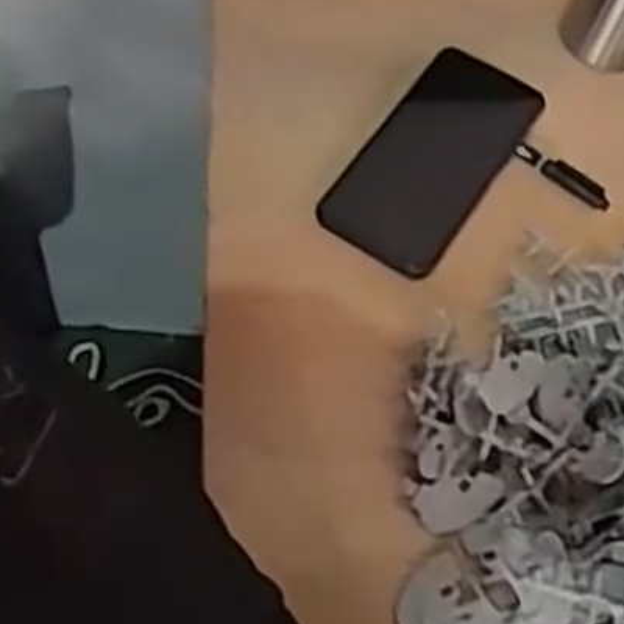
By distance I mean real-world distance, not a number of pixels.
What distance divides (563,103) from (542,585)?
33.8cm

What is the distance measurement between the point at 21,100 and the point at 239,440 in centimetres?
47.3

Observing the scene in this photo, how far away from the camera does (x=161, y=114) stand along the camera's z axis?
3.174 ft

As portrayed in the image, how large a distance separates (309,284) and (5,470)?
0.298 metres

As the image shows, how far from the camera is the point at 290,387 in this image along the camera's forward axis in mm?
615

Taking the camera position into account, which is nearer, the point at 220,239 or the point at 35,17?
the point at 220,239

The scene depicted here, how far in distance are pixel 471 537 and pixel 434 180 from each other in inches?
8.42

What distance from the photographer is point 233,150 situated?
2.251 feet

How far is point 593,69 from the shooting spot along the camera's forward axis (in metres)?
0.762

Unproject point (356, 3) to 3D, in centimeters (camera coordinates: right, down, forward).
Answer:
(3.0, -20.9, 76.2)

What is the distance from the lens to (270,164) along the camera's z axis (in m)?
0.683

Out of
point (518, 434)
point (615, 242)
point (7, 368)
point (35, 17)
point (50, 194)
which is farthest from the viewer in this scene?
point (50, 194)

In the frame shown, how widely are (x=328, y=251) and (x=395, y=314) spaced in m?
0.055

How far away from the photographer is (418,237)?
2.164ft

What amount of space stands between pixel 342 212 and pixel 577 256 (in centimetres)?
13.8

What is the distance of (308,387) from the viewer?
24.25 inches

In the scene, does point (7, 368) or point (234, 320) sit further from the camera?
point (234, 320)

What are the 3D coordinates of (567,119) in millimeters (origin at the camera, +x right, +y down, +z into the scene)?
(166, -126, 740)

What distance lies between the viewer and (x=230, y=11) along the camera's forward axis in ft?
2.446

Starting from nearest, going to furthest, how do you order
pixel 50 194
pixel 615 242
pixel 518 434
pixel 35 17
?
pixel 518 434, pixel 615 242, pixel 35 17, pixel 50 194

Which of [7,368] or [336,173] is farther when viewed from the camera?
[336,173]

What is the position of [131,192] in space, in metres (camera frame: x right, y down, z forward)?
(-0.169, -0.112, 1.066)

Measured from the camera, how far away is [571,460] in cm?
58.9
